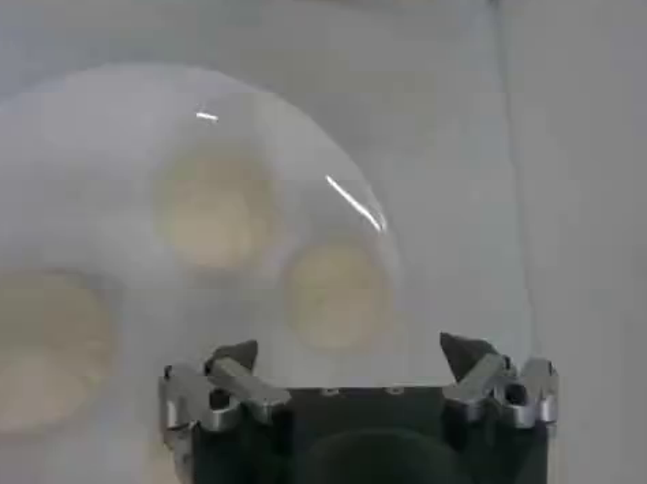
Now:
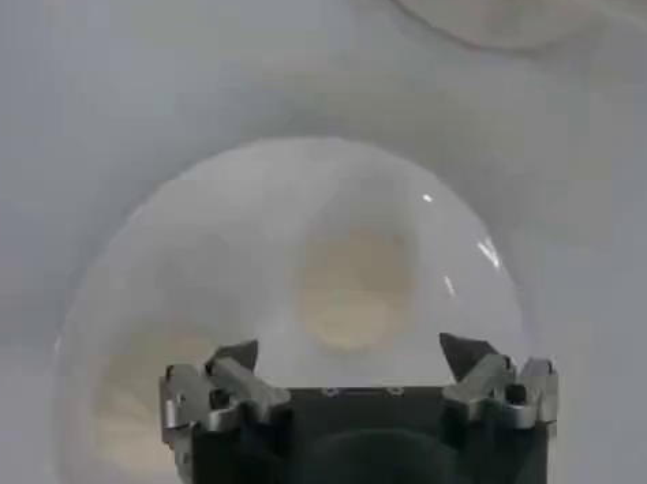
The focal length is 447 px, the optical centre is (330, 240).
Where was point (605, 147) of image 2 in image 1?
[425, 75]
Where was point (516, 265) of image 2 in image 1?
[371, 179]
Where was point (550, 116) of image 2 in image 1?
[372, 50]
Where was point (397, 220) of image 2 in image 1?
[247, 142]
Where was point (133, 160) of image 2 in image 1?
out of view
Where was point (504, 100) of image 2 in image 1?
[327, 37]
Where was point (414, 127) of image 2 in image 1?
[247, 62]
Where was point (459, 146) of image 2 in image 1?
[294, 78]
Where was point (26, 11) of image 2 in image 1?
out of view
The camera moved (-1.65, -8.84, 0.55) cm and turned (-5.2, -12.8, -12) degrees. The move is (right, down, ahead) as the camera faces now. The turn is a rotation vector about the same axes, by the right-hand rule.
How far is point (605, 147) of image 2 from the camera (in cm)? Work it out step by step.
In image 1: (425, 75)
Lens distortion: small
With the camera's turn undone = (425, 75) rotated by (5.2, 12.8, 12) degrees = (585, 48)
Shift in y = 48 - 147 = -99 px
Pixels from centre = 48 - 240 = -192 px
Depth = (focal length · move down - pixels from centre · move ahead) / shift = (447 · (-8.84) - (-192) · 0.55) / (-99) = (-3951.48 - (-105.6)) / (-99) = -3845.88 / (-99) = 38.8 cm
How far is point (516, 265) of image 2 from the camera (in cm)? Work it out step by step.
In image 1: (371, 179)
Lens distortion: small
With the camera's turn undone = (371, 179) rotated by (5.2, 12.8, 12) degrees = (494, 154)
Shift in y = 154 - 265 = -111 px
Pixels from centre = 154 - 240 = -86 px
Depth = (focal length · move down - pixels from centre · move ahead) / shift = (447 · (-8.84) - (-86) · 0.55) / (-111) = (-3951.48 - (-47.3)) / (-111) = -3904.18 / (-111) = 35.2 cm
